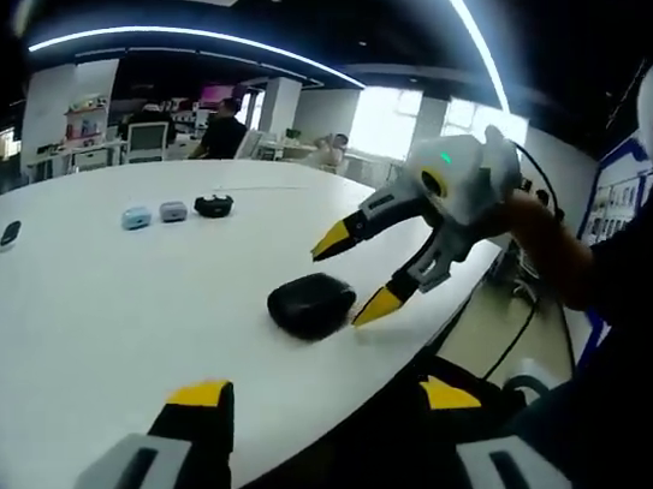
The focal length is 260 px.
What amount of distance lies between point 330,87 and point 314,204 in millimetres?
6470

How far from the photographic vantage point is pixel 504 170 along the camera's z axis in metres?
0.14

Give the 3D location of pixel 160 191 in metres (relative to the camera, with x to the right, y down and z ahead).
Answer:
(-0.392, -0.134, 0.501)

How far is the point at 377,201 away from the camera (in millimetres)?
241

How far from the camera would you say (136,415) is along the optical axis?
0.10 m

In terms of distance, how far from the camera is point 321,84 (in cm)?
570.7

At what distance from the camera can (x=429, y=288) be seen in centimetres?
20.9

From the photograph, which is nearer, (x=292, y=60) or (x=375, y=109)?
(x=292, y=60)

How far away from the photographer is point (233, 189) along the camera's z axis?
61.2cm

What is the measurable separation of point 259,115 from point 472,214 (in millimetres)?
6970

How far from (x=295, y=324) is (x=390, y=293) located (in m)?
0.09

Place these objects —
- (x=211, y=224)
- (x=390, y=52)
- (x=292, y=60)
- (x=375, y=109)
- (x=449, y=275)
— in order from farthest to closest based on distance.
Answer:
(x=375, y=109)
(x=292, y=60)
(x=390, y=52)
(x=211, y=224)
(x=449, y=275)

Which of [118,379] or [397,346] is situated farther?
[397,346]

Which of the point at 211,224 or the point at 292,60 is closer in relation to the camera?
the point at 211,224

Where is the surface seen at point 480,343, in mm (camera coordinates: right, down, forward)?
(1107, 679, 1468)

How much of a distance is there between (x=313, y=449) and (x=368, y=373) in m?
0.08

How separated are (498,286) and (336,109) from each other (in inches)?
210.92

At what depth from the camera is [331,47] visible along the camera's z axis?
3.55 meters

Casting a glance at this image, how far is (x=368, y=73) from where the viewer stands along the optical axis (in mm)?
4471

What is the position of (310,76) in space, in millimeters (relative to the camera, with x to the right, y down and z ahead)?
(-365, -4173, 5253)

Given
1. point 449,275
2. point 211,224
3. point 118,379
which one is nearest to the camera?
point 118,379

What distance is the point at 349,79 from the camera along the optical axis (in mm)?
4770

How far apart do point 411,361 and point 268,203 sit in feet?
1.48
